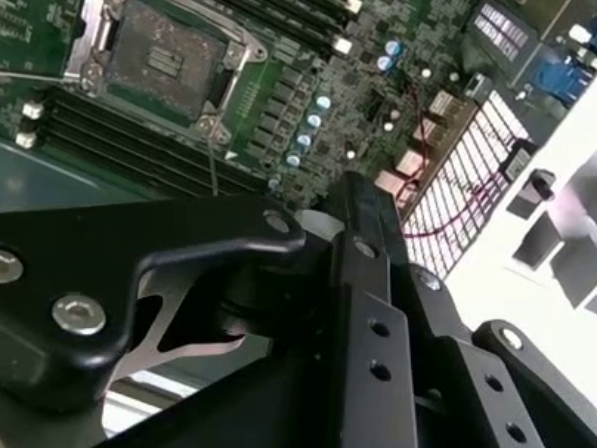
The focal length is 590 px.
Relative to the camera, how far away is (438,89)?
33.6 centimetres

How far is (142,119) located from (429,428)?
31.3 centimetres

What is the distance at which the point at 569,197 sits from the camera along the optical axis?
1.266 ft

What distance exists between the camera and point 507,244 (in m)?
0.217

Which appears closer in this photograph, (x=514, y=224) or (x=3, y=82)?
(x=514, y=224)

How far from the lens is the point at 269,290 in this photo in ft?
0.354

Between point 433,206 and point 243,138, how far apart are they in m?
0.128

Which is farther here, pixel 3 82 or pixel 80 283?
pixel 3 82

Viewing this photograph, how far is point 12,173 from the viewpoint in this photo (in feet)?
1.153

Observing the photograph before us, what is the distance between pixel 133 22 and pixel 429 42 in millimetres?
164

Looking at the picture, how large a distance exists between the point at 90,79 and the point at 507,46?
0.231 metres

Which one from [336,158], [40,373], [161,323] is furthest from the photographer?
[336,158]

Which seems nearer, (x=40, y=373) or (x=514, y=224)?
(x=40, y=373)

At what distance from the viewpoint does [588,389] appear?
475 mm

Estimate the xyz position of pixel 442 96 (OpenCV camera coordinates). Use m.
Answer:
(0.080, -0.071, 0.327)

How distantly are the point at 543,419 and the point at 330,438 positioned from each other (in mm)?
50

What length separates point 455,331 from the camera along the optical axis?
0.353 feet

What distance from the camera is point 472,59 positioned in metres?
0.324

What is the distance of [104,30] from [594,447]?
320 mm

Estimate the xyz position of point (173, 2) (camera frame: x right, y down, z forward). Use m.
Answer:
(-0.068, -0.120, 0.325)

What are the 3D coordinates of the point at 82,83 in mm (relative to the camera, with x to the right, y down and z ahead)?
(-127, -82, 349)

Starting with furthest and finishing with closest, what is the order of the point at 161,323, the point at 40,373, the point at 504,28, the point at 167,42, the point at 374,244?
the point at 167,42, the point at 504,28, the point at 374,244, the point at 161,323, the point at 40,373

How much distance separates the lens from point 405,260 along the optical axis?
0.126m
